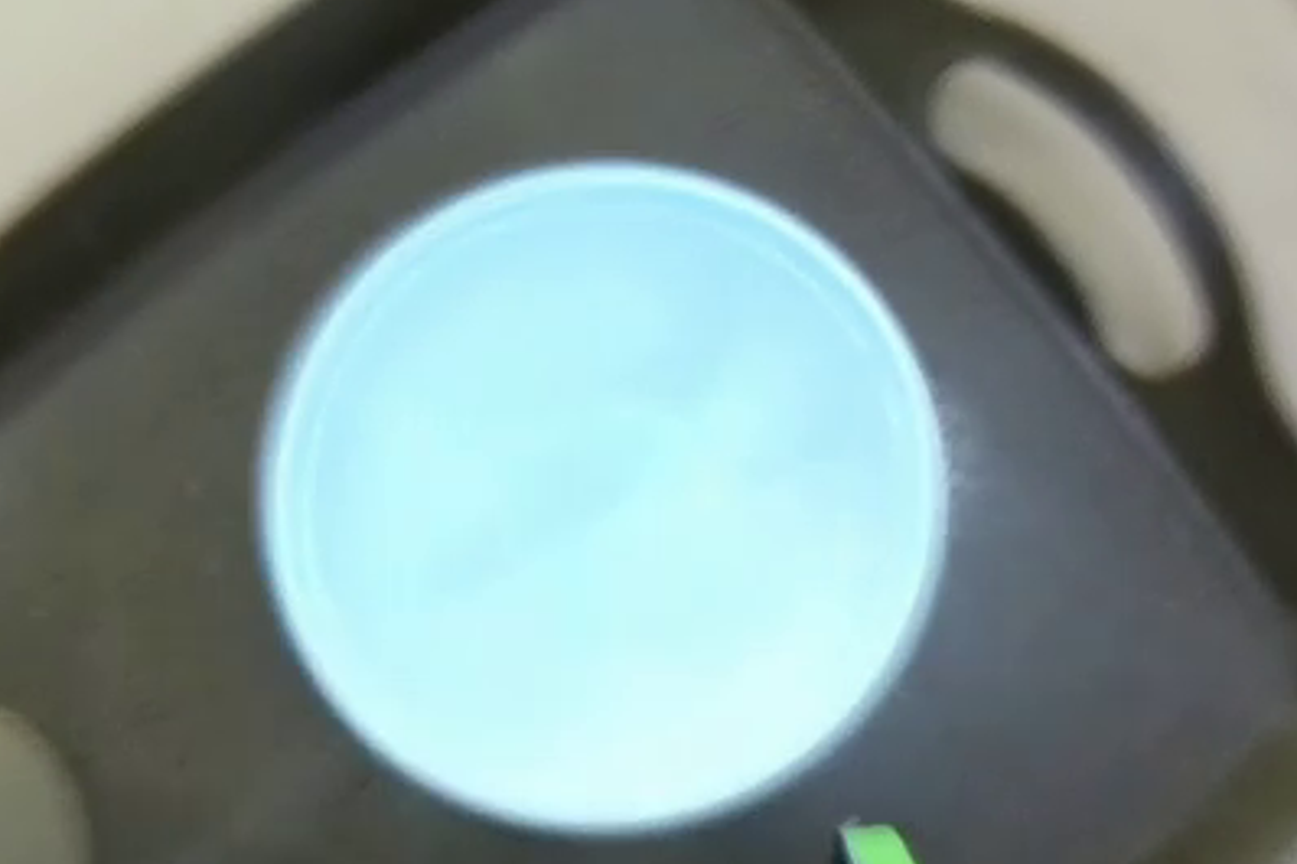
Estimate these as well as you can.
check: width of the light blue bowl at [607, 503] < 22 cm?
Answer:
Yep.
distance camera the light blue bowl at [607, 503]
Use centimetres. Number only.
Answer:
20.0
